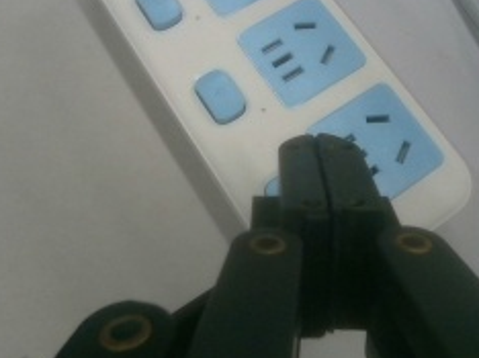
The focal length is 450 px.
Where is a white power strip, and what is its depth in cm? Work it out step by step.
Location: (265, 68)
Edge pixels: (187, 133), (340, 10)
Apparent span = √((340 - 187)² + (133 - 10)²) = 196 px
Actual span ≈ 7.0 cm
Depth = focal length × actual span / apparent span = 450 × 7.0 / 196 = 16.1 cm
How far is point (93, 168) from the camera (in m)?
0.169
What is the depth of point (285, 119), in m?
0.147
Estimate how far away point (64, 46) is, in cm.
18.4
